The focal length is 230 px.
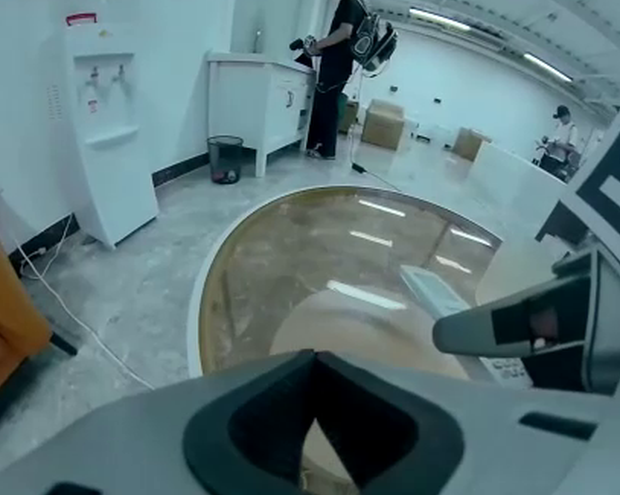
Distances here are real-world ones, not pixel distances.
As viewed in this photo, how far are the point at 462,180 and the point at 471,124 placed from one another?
3132 mm

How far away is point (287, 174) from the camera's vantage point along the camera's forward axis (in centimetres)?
172.3

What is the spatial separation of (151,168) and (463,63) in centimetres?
621.4

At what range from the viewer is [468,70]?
12.408 ft

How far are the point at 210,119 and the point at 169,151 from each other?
15.30 inches

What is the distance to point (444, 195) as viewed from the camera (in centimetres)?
199.5

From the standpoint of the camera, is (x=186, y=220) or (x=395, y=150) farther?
(x=395, y=150)

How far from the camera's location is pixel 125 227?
2.821 feet

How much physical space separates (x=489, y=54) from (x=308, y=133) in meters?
5.016

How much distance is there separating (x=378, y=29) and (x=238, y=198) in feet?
5.601

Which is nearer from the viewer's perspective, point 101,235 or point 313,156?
point 101,235

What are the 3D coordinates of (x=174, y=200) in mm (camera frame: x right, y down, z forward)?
(-771, -266, 1196)

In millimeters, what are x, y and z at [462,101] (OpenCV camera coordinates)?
(3505, -3361, 4207)

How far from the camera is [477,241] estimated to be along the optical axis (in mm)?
484

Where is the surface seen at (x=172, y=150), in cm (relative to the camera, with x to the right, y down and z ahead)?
(-88.3, -62.4, 129.8)

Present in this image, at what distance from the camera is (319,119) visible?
2078mm

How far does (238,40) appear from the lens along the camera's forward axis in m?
1.429

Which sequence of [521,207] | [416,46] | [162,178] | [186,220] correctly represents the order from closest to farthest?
[186,220], [162,178], [521,207], [416,46]

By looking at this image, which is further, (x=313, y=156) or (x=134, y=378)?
(x=313, y=156)

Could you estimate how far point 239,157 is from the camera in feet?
4.661

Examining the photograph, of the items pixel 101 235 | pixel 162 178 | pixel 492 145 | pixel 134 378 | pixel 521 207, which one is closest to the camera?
pixel 134 378

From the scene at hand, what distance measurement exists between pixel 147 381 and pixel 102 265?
548mm

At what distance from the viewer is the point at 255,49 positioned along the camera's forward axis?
59.64 inches
